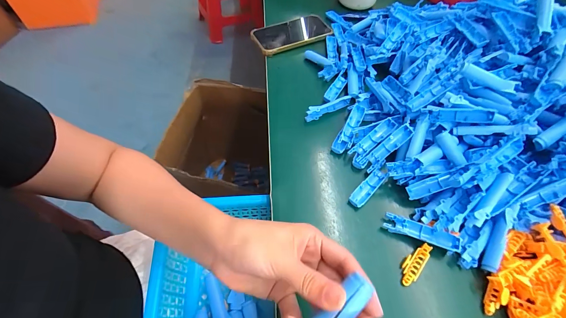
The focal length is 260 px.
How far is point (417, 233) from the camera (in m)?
0.29
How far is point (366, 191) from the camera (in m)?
0.33
